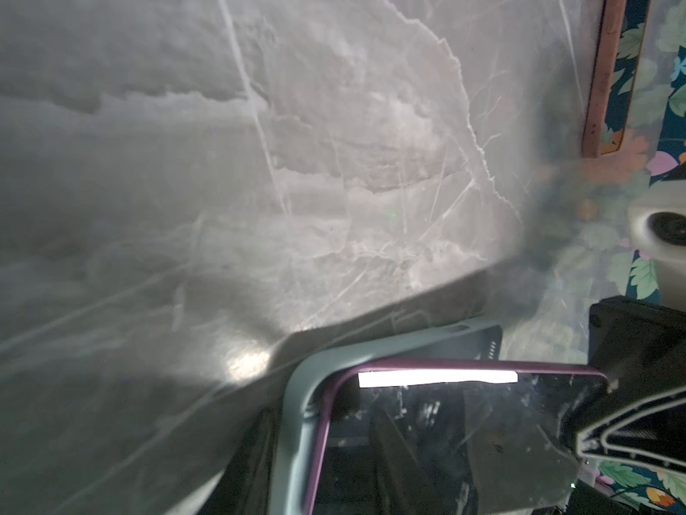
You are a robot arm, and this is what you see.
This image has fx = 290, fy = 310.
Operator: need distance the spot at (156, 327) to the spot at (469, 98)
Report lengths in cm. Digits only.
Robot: 15.0
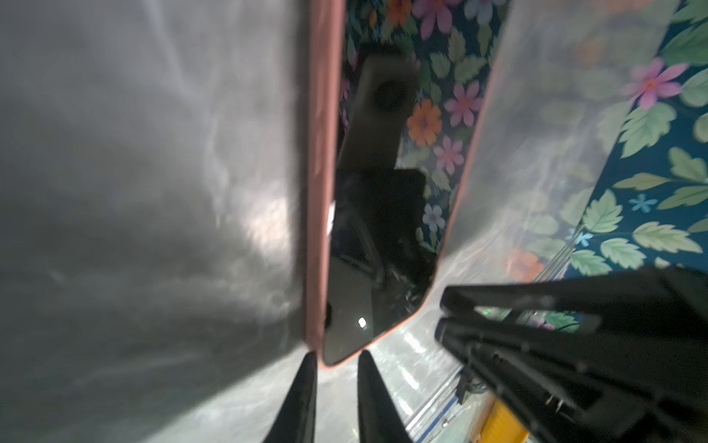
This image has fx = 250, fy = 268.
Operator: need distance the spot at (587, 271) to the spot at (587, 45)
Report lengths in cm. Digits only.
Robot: 52.0
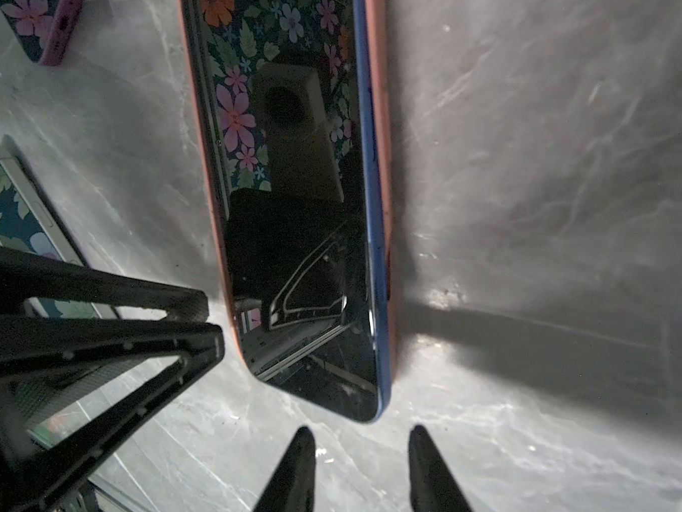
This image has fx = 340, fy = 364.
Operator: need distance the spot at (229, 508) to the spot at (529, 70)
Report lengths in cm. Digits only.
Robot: 26.8
